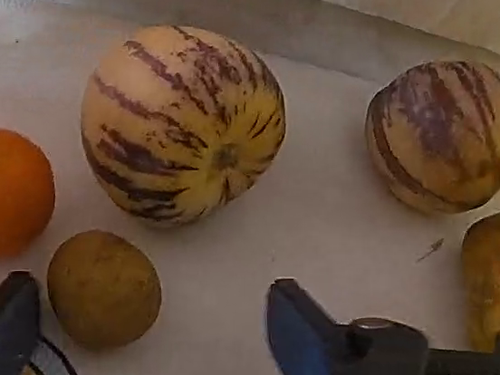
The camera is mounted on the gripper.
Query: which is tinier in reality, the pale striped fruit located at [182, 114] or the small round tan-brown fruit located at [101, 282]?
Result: the small round tan-brown fruit
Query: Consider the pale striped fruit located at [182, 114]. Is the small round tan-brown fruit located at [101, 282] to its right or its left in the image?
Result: left
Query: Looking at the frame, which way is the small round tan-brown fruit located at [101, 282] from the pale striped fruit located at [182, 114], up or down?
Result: down
